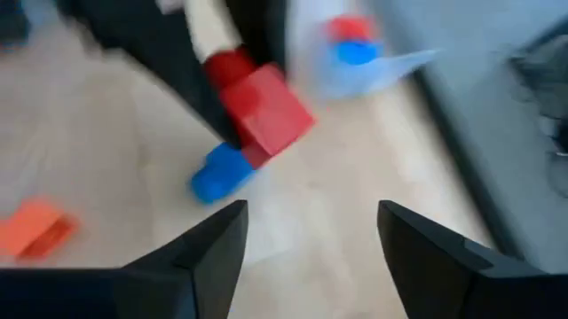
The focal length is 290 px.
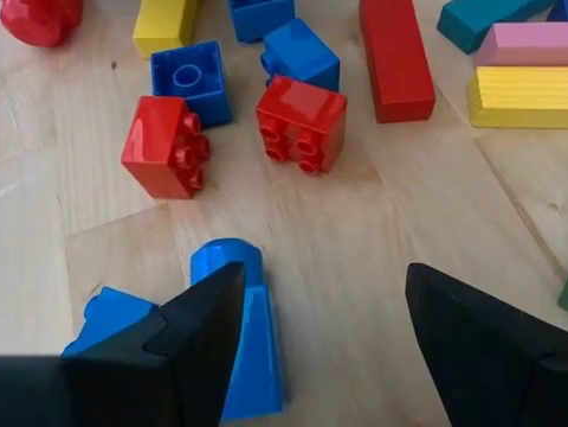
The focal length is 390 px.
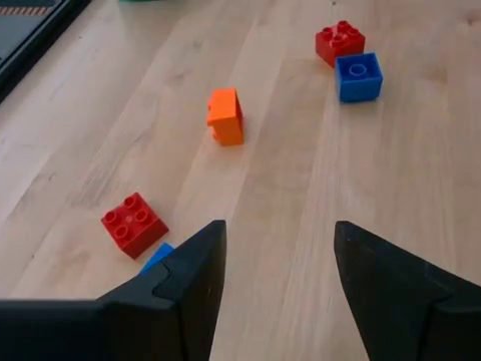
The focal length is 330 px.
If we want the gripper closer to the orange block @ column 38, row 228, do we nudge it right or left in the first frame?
Left
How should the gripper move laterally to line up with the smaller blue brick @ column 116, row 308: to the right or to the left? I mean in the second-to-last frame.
Left
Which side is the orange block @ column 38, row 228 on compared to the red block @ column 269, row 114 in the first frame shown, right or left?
Left
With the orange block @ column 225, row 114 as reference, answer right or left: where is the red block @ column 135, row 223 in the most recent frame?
Left
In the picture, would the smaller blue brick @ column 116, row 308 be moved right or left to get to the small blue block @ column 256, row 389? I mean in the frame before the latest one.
Right
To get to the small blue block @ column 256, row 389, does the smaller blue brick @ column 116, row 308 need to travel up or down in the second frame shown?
Down
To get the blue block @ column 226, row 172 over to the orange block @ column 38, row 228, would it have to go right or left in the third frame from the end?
Left
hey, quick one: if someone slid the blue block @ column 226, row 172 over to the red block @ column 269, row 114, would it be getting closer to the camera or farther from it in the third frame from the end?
Closer
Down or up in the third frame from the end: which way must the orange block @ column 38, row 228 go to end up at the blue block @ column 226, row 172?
Up
